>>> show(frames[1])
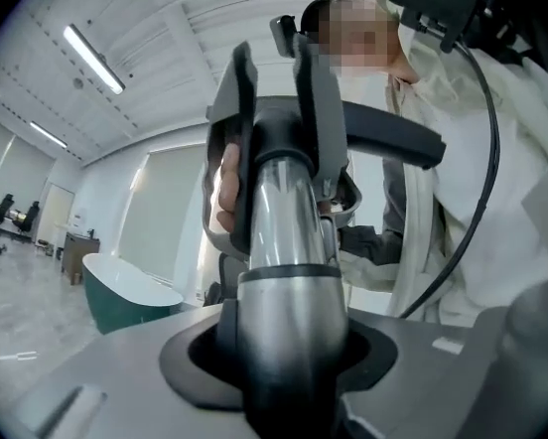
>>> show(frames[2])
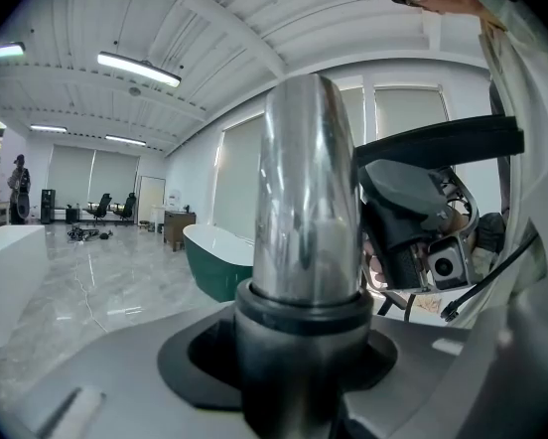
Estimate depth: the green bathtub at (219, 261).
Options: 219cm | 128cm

128cm

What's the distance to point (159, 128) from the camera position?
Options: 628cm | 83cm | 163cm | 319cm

319cm

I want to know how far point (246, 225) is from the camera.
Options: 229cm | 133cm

229cm

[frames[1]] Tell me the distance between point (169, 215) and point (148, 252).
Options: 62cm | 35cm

62cm

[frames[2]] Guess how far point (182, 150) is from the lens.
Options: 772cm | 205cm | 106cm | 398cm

398cm

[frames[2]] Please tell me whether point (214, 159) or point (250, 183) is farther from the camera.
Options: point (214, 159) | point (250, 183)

point (214, 159)

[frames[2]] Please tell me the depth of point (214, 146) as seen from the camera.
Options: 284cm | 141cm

284cm

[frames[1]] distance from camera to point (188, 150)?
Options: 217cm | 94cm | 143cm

217cm

